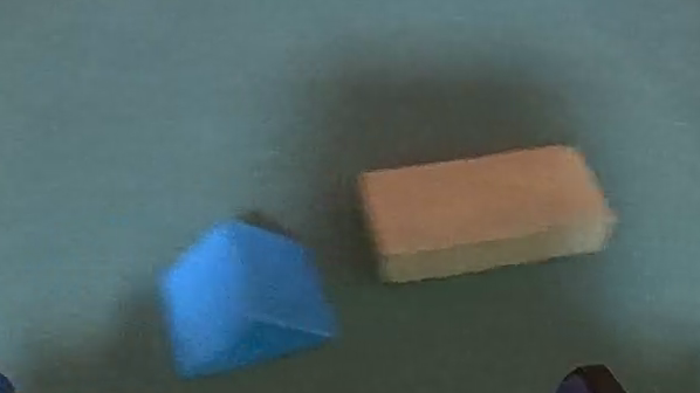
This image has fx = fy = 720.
**To get the blue wedge block located at [246, 296] sliding toward the tan rectangular block located at [488, 212], which side of it do I hit, right or left, camera view?
[A] right
[B] left**
B

**Which side of the blue wedge block located at [246, 296], right or left in the camera view, faces away from the tan rectangular block located at [488, 212]?
[A] left
[B] right**
A

**Which is nearer to bumping into the bottom border of the picture: the tan rectangular block located at [488, 212] or the blue wedge block located at [246, 296]?
[A] the tan rectangular block
[B] the blue wedge block**
B

